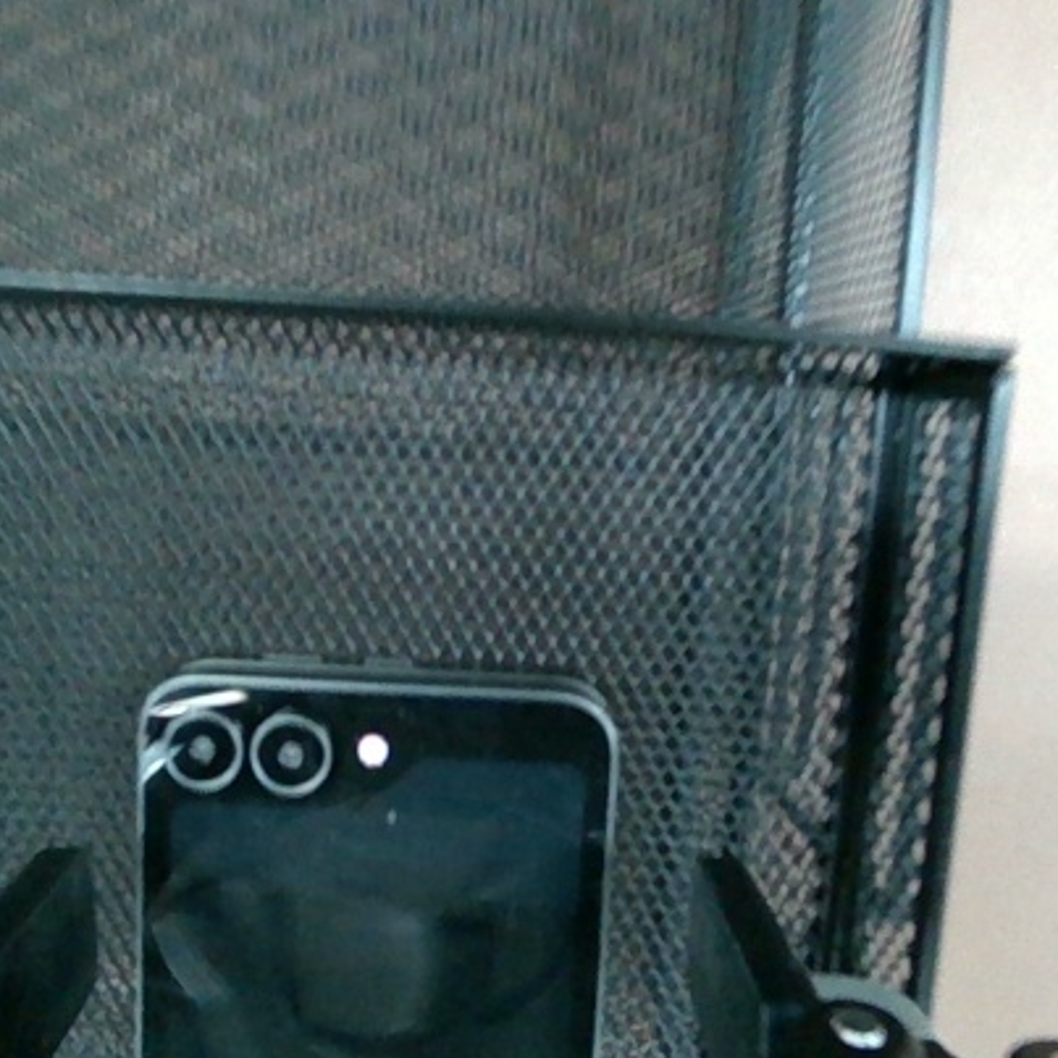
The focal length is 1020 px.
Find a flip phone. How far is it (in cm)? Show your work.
Pixel: (374, 928)
Edges: (143, 901), (602, 901)
Apparent size = 602 - 143 = 459 px
Physical size ≈ 6.9 cm
Distance from the camera = focal length · physical size / apparent size = 1020 · 6.9 / 459 = 15.3 cm
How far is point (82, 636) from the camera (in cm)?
28.4
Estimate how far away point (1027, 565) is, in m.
0.29
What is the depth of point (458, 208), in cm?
27.5
